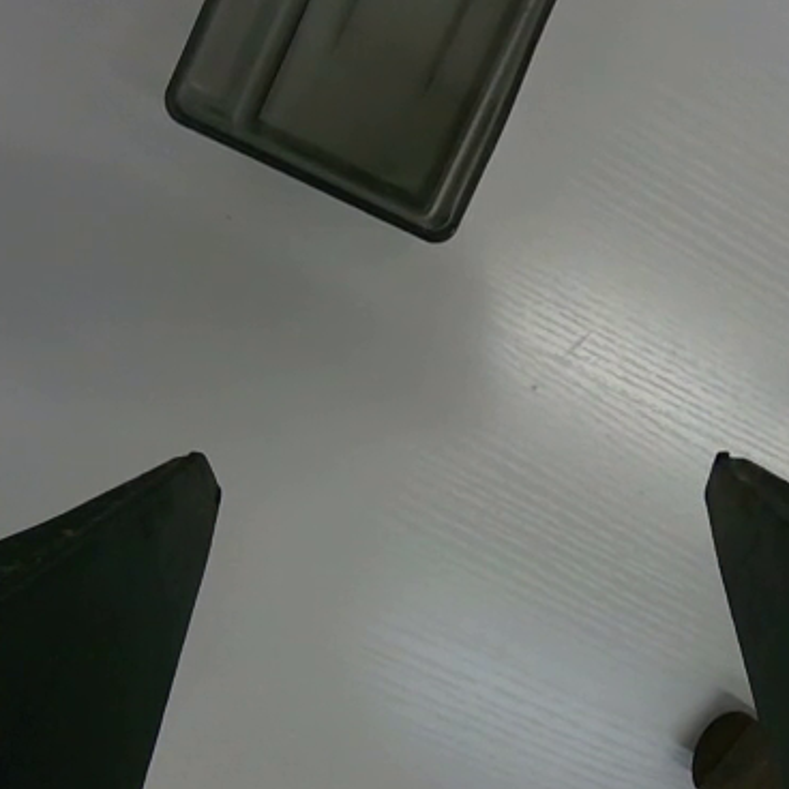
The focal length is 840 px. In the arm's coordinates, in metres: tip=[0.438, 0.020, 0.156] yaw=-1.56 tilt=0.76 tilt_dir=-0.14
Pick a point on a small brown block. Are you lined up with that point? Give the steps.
Small brown block: at (732, 764)
Where the gripper would land if lowered vertically: (411, 374)
Offset right in the picture ≈ 0.118 m
Offset up in the picture ≈ -0.151 m
Picture right, in the arm's axes = (cos(yaw), sin(yaw)) = (cos(-1.56), sin(-1.56)) = (0.011, -1.000)
Picture up, in the arm's axes = (-sin(yaw), cos(yaw)) = (1.000, 0.011)
Move = offset right × picture right + offset up × picture up = 0.118 × (0.011, -1.000) + (-0.151) × (1.000, 0.011) = (-0.150, -0.120) m
Target = tip + move = (0.438, 0.020) + (-0.150, -0.120) = (0.288, -0.100) m
Length of the move = √((-0.150)² + (-0.120)²) = 0.192 m
Lined up (within 0.02 m)? 0.192 ≥ 0.02, so no
